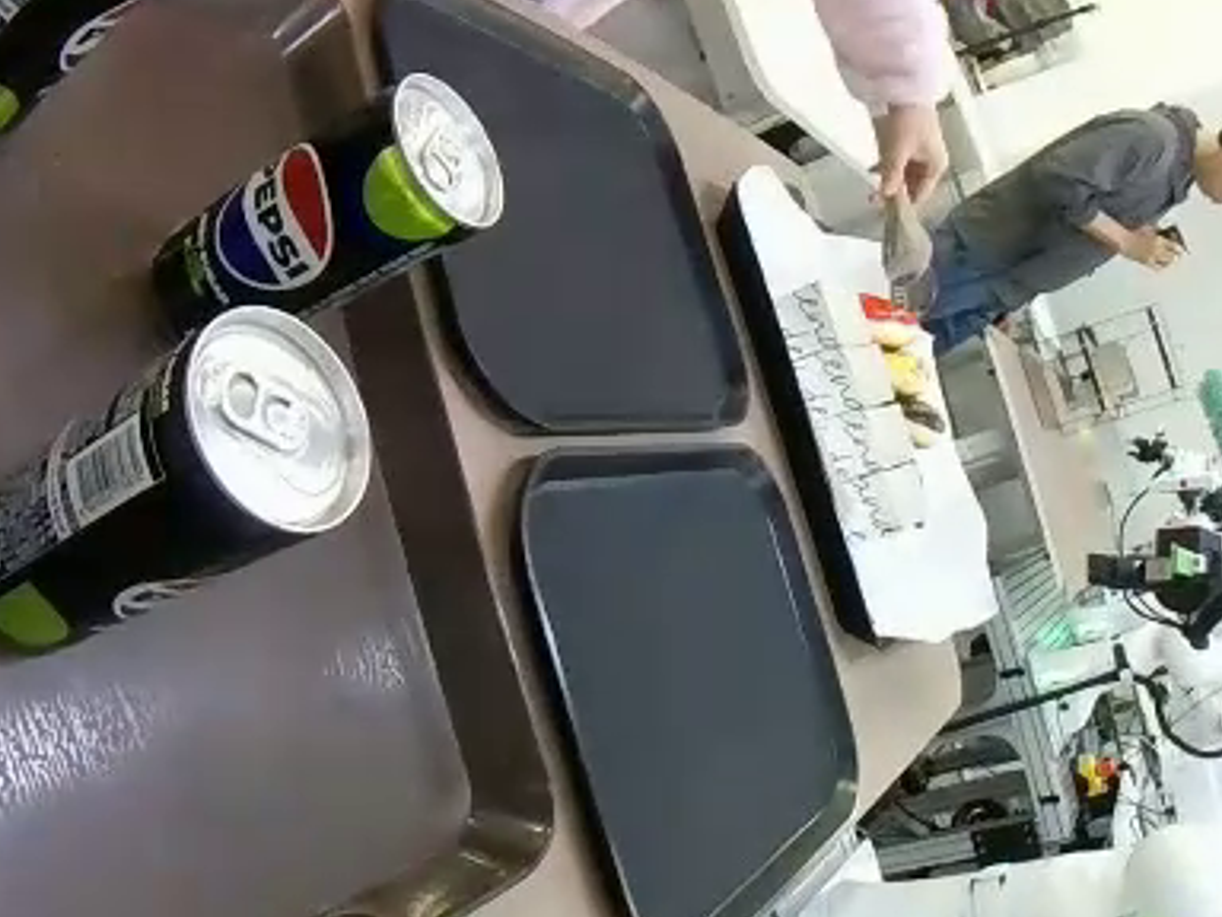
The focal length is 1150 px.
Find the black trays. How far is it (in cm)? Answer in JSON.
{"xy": [682, 686], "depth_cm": 62.4}
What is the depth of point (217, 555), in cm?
23.3
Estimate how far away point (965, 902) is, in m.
1.100
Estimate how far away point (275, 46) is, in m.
0.417
